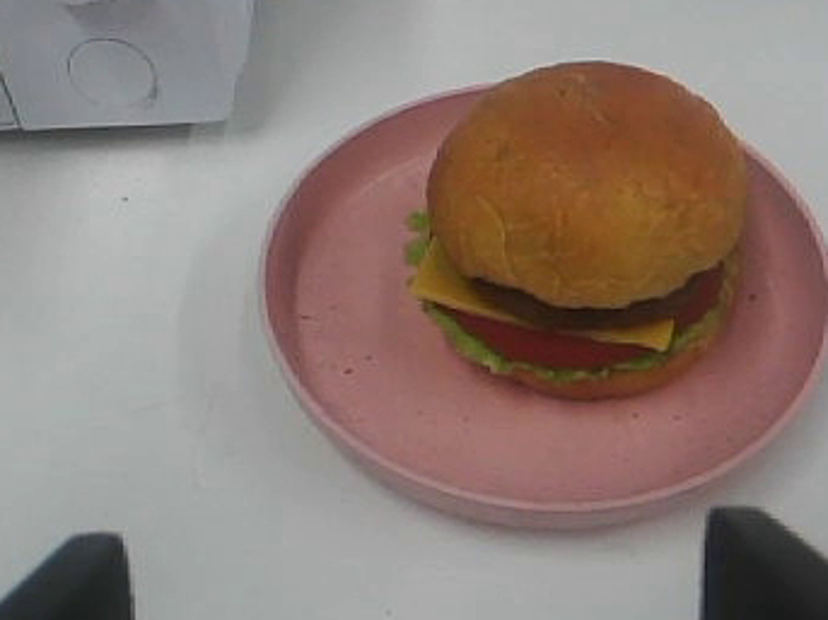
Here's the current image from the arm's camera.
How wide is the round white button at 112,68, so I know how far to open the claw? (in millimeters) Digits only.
34
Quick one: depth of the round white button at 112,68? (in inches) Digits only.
19.4
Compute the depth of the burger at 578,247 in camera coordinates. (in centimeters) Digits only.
37.7
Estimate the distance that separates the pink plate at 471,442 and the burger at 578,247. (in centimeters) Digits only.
8.8
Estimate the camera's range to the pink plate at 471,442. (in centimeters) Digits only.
42.5
